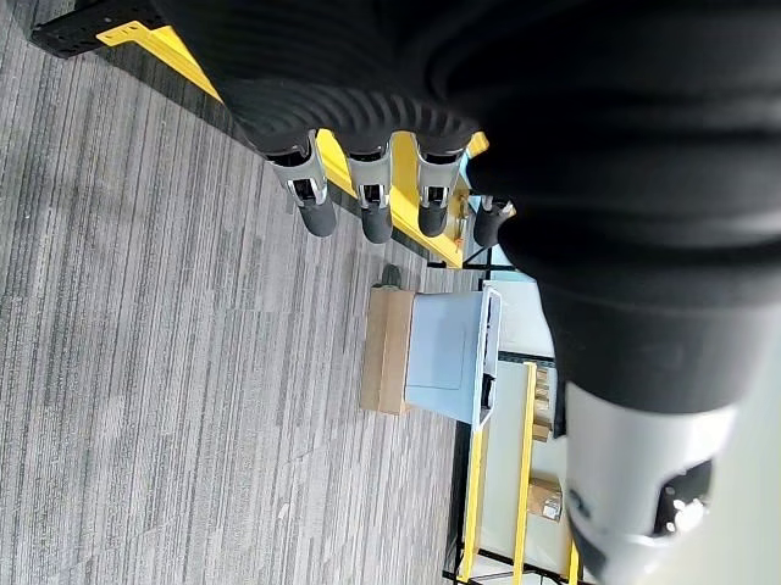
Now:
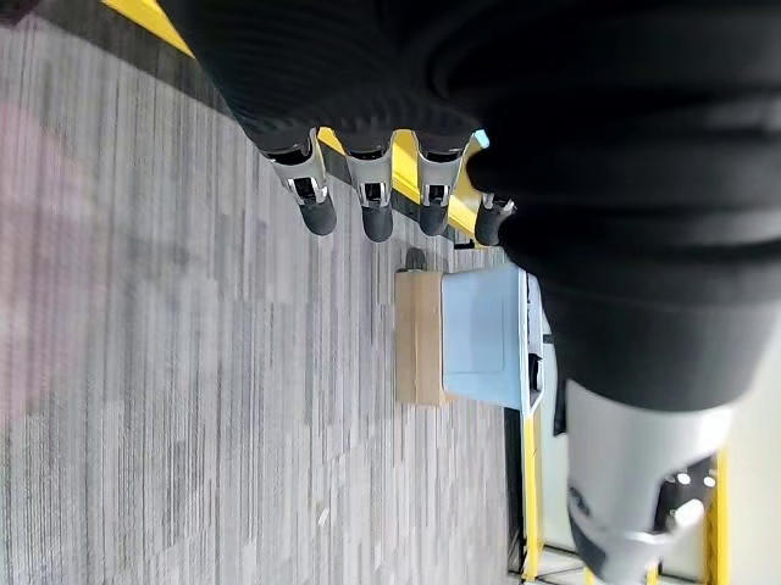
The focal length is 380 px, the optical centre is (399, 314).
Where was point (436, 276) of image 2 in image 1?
[409, 293]
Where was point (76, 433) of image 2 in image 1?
[80, 423]
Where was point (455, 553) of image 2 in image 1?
[398, 552]
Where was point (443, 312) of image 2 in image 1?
[411, 329]
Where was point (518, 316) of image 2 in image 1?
[477, 338]
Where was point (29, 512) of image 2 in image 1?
[32, 493]
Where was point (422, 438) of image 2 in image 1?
[379, 442]
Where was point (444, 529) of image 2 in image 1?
[391, 528]
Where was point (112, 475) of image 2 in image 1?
[107, 463]
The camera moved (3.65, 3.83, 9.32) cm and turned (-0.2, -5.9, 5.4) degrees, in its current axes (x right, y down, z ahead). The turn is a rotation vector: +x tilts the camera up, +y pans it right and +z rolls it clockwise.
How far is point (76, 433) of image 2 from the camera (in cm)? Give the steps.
Match in image 1: (80, 423)
Lens distortion: small
With the camera's turn undone = (80, 423) rotated by (0.2, 5.9, -5.4) degrees = (152, 439)
Parallax in x = 152 - 76 = 76 px
Pixels from centre = 152 - 399 = -247 px
Depth = (focal length · move right - pixels from centre · move ahead) / parallax = (380 · 3.65 - (-247) · 9.32) / 76 = (1387 - (-2302.04)) / 76 = 3689.04 / 76 = 48.5 cm
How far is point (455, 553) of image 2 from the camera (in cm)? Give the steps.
Match in image 1: (398, 552)
Lens distortion: small
With the camera's turn undone = (398, 552) rotated by (0.2, 5.9, -5.4) degrees = (460, 549)
Parallax in x = 460 - 455 = 5 px, too small to triangulate
Depth ≈ 171.0 cm
